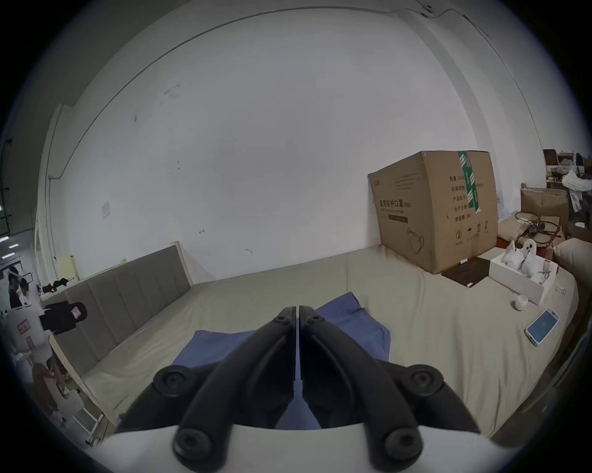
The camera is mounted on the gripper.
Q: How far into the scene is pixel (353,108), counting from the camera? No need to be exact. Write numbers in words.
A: forty inches
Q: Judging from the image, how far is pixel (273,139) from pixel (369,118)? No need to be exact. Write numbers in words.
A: twenty-eight inches
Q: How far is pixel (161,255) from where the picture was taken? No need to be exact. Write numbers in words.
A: thirty-nine inches
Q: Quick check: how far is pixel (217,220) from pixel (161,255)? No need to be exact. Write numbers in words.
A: nineteen inches
